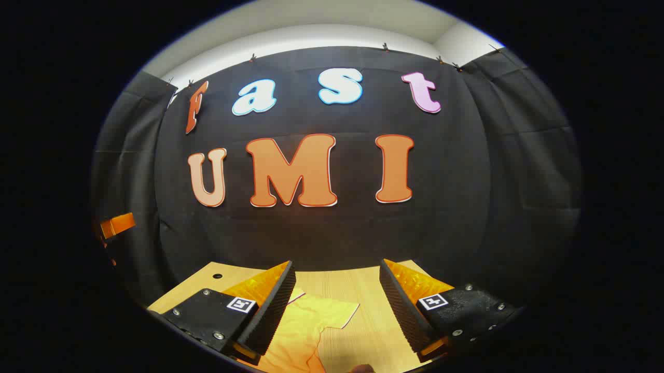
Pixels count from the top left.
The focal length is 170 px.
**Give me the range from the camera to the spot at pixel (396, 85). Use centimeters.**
56.6 cm

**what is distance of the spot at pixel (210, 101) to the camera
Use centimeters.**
56.7 cm

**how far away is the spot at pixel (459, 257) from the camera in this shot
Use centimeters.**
64.8 cm

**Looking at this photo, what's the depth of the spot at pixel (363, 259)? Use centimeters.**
69.3 cm

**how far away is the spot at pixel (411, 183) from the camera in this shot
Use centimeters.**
62.9 cm

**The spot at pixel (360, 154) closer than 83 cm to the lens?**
Yes

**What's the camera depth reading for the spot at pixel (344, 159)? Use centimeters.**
61.2 cm

